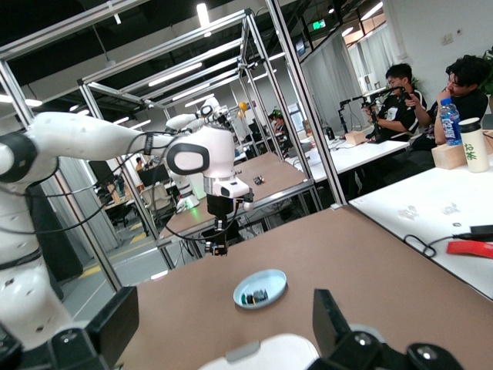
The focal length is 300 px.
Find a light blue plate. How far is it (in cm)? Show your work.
Pixel: (271, 280)
Edges: (235, 302), (286, 276)
Apparent size = √((286 - 235)² + (302 - 276)²) = 57 px
Actual size ≈ 18.4 cm
Depth = focal length × actual size / apparent size = 300 × 18.4 / 57 = 96.8 cm
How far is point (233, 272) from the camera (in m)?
1.188
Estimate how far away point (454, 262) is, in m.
0.762
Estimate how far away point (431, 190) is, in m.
1.198
